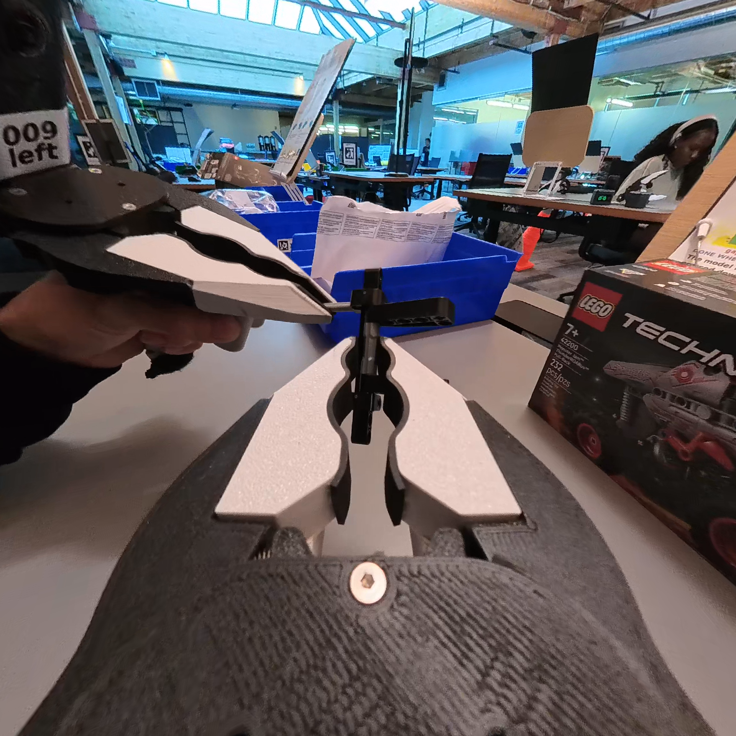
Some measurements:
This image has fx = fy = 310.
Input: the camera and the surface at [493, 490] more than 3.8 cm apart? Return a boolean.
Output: True
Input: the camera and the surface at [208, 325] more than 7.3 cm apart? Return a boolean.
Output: True
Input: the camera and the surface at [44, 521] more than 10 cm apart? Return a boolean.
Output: True
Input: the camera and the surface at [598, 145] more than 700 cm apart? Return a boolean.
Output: False
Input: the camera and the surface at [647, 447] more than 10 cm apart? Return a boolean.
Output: True
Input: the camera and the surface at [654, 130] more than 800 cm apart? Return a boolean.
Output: False
